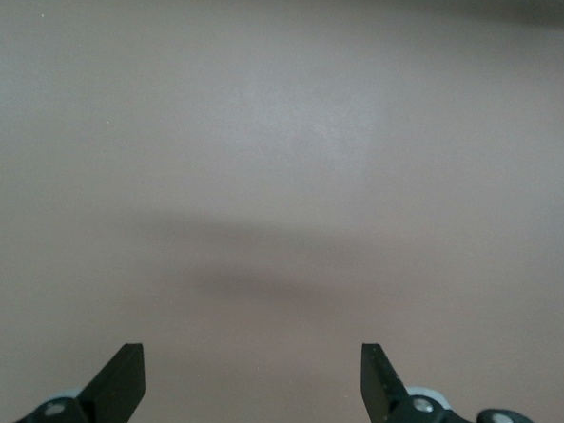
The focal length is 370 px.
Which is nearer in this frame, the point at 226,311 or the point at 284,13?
the point at 284,13

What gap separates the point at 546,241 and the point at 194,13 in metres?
0.609

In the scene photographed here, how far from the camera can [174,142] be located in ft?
1.733

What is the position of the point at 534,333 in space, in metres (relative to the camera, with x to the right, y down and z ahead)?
(0.391, 0.189, 0.572)

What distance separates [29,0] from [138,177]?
0.282 metres

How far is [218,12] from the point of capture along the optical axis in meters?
0.505

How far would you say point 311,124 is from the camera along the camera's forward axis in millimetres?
527

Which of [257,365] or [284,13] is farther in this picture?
[257,365]

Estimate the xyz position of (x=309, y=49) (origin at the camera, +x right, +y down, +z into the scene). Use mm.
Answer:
(38, -226, 513)

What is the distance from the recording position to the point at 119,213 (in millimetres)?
542

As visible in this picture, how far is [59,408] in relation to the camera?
4.05 inches

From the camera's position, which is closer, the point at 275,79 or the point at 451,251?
the point at 275,79

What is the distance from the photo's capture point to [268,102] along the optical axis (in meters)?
0.522

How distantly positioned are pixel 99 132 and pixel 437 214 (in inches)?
20.01

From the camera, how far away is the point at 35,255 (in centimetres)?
55.0

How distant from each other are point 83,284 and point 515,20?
2.409ft

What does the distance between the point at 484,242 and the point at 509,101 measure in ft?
0.679

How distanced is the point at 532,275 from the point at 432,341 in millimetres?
181

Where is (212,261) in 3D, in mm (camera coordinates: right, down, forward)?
(-105, 76, 553)

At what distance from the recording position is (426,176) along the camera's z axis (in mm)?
538

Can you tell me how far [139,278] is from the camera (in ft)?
1.825
